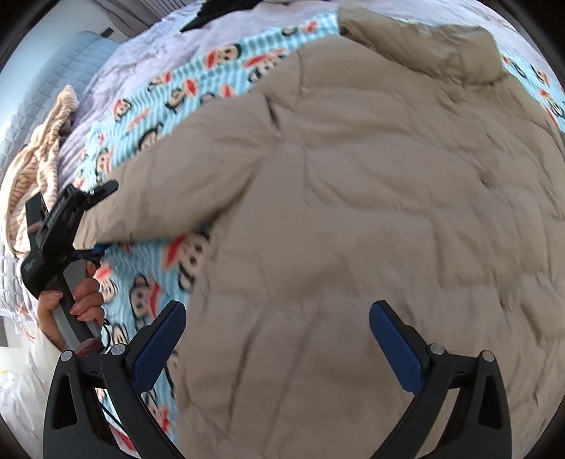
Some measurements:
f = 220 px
Need depth of the point at (351, 100) from the camera. A rough figure will do.
16 centimetres
Distance of the point at (241, 278) from the lens? A rough figure will do.
17 centimetres
Report the depth value at the point at (351, 95). A rough figure will do.
16 centimetres
Estimate depth: the point at (412, 170). A rough figure will do.
14 centimetres
Answer this for the image: the point at (118, 256) closer to the camera than the point at (184, 131)?
No
